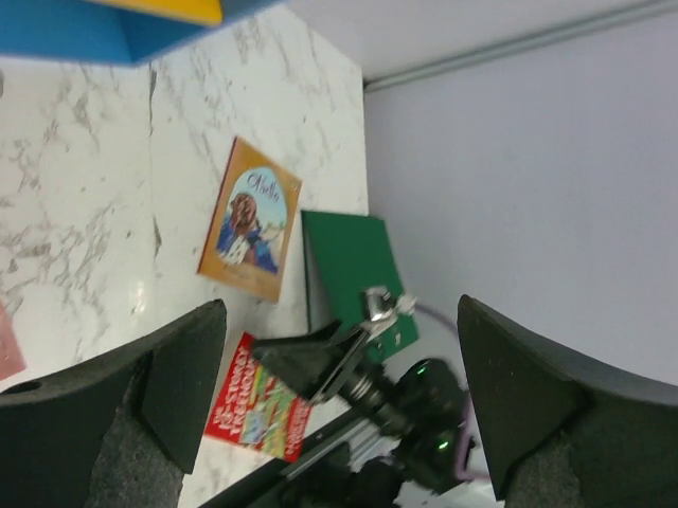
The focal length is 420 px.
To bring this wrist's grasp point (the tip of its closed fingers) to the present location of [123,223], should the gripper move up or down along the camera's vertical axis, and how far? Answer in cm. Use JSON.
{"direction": "up", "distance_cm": 5.1}

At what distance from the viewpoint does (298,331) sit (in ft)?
2.170

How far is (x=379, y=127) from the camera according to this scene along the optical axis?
959 millimetres

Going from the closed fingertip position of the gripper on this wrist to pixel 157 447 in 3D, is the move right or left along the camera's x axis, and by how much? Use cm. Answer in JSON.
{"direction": "left", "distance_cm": 4.1}

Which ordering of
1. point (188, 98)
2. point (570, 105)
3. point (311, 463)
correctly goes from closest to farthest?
point (188, 98), point (311, 463), point (570, 105)

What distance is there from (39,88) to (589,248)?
82.4cm

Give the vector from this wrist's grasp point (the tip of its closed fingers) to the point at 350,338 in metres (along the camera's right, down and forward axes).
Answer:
(0.007, 0.070, 0.296)

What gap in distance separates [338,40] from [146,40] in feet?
1.520

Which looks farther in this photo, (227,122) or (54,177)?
(227,122)

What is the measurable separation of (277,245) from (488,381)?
503mm

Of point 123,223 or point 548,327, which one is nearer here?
point 123,223

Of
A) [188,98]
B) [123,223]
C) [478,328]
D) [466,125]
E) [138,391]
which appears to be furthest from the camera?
[466,125]

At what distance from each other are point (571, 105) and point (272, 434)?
2.511 feet

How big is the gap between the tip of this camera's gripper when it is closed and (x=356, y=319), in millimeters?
577

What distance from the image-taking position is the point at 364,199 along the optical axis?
2.888 feet

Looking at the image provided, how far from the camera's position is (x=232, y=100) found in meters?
0.558

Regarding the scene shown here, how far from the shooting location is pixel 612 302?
2.407ft

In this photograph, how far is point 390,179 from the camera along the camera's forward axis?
3.118 feet

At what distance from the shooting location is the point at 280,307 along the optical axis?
624 millimetres

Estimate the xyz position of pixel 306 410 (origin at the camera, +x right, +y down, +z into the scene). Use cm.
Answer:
(-5.9, 23.9, 64.1)

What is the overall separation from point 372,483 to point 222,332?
1.813 feet

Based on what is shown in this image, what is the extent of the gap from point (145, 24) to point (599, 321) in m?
0.815

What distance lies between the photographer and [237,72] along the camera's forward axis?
56.9cm

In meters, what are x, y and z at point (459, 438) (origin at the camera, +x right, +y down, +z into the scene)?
(0.129, 0.206, 0.465)

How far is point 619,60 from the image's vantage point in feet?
2.376

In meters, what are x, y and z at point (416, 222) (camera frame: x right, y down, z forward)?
(0.159, -0.073, 0.922)

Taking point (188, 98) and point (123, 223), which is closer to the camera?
point (123, 223)
